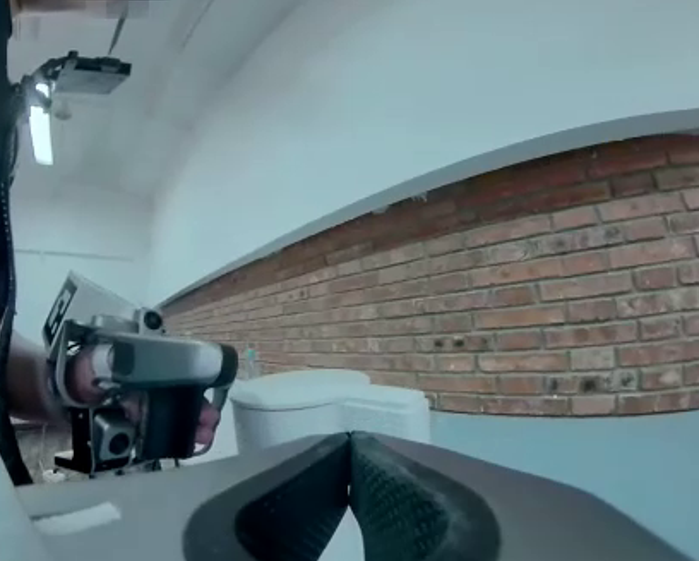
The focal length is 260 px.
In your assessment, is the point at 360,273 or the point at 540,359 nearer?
the point at 540,359

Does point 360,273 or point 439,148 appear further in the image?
point 360,273

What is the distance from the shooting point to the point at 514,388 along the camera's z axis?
0.56 meters

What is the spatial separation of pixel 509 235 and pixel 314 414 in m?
0.67

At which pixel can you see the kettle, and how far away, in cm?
[316,402], 17.4 cm

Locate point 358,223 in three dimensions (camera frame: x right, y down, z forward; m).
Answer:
(0.034, -0.209, 0.947)

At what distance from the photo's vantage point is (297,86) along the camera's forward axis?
1066mm

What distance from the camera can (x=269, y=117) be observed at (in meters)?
1.18

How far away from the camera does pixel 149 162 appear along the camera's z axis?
2457 mm

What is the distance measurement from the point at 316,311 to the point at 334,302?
0.11 metres

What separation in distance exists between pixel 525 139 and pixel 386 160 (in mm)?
375

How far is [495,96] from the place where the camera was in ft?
1.73

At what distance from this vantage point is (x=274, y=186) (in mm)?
1083

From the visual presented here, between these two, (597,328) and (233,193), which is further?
(233,193)

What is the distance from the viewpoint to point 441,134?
0.62 m

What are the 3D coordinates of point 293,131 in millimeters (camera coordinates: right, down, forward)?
(-238, -641, 1035)

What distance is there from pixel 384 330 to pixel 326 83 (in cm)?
99.7

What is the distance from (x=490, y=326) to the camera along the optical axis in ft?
2.06
